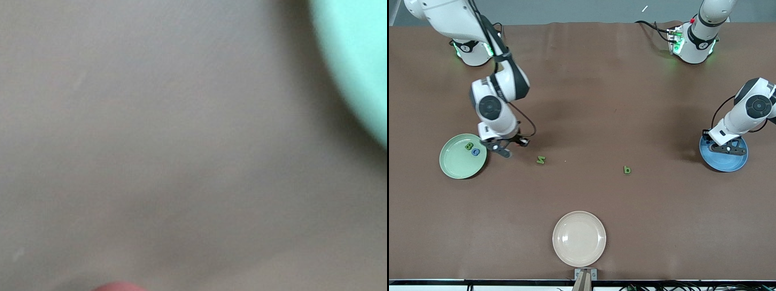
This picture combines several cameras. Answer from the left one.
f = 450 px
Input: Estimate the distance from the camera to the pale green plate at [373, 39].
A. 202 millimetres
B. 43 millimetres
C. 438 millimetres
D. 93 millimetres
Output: A. 202 millimetres
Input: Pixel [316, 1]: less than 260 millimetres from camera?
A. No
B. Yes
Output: B. Yes
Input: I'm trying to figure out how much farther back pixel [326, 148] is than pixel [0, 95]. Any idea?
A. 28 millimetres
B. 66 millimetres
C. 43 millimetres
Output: A. 28 millimetres
